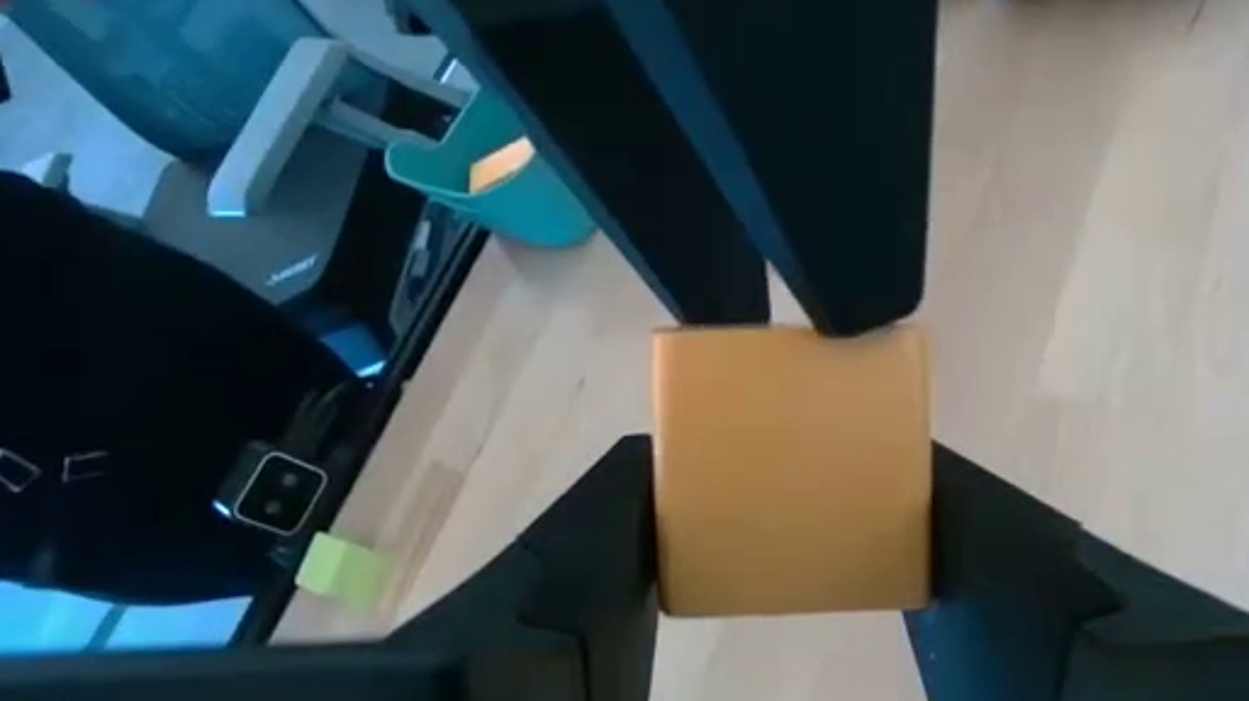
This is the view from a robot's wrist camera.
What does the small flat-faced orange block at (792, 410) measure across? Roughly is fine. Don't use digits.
thirty millimetres
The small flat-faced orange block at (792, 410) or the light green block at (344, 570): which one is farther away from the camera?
the light green block
